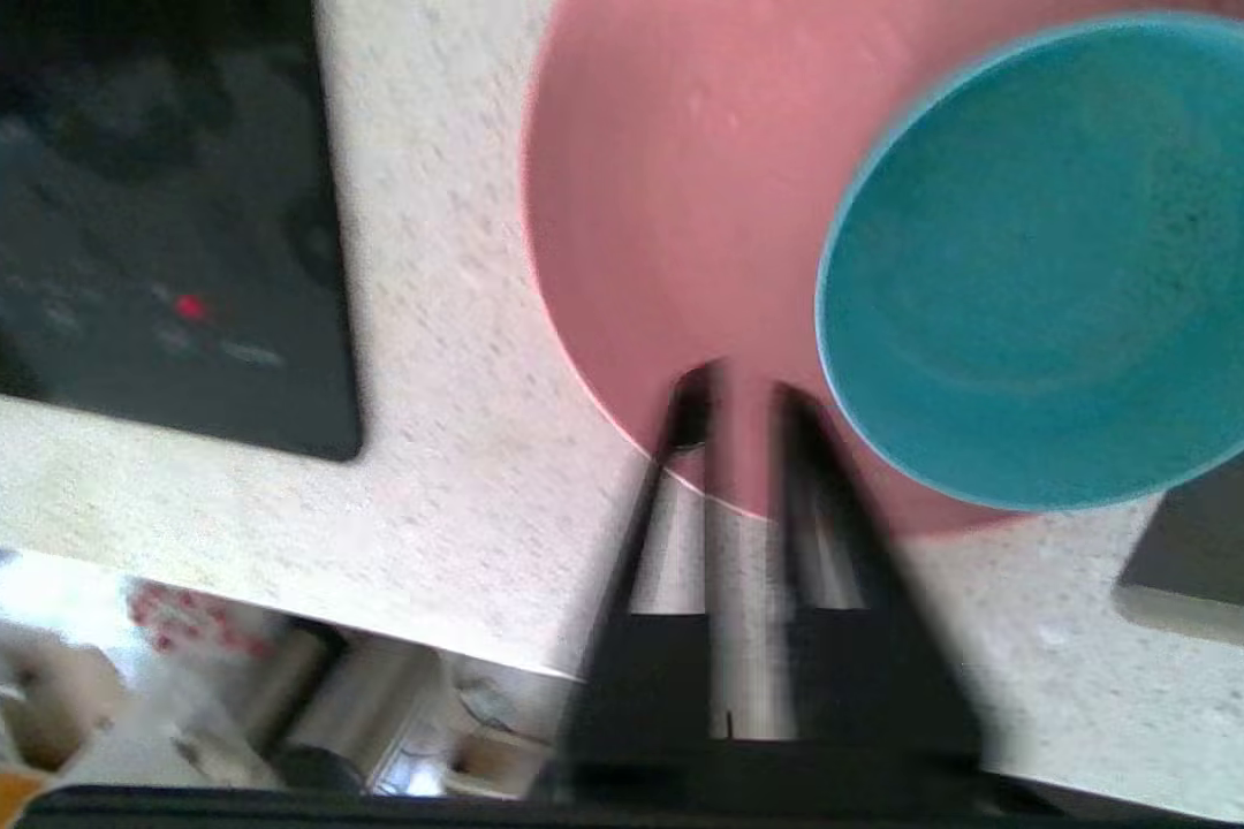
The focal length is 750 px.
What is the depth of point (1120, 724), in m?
0.32
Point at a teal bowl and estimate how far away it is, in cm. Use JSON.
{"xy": [1095, 252], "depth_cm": 20.5}
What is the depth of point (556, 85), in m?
0.20
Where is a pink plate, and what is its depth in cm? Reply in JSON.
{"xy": [644, 230], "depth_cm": 22.4}
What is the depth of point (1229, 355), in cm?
19.0
